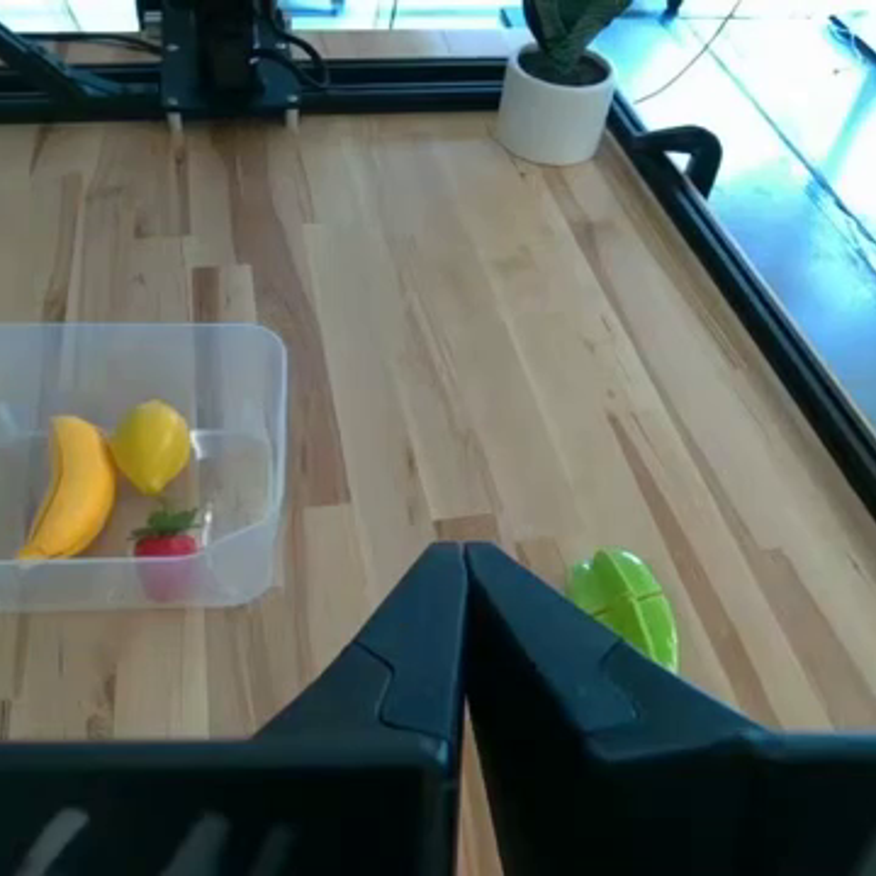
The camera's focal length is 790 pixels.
Query: Which way, and how far, should the hand shift sideways to be centered on the yellow lemon?
A: right 141 mm
B: left 141 mm
Result: B
Query: In which direction and by how much should the end effector translate sideways to align with the yellow banana?
A: right 181 mm
B: left 181 mm
Result: B
